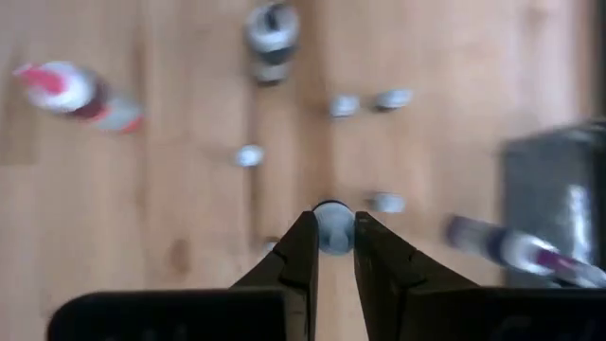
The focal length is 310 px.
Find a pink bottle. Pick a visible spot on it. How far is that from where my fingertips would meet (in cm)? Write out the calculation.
Where the fingertips would meet: at (337, 224), depth ≈ 10.9 cm
Pink bottle: at (68, 91), depth ≈ 19.0 cm
Forward = object depth - fingertip depth = 19.0 - 10.9 = 8.1 cm
Right of the fingertips ≈ -16.1 cm
Down from the fingertips ≈ -7.0 cm
Straight-line distance = √(forward² + right² + down²) = √(8.1² + (-16.1)² + (-7.0)²) = 19.3 cm
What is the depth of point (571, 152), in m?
0.350
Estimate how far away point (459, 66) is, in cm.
33.2
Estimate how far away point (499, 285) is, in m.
0.331
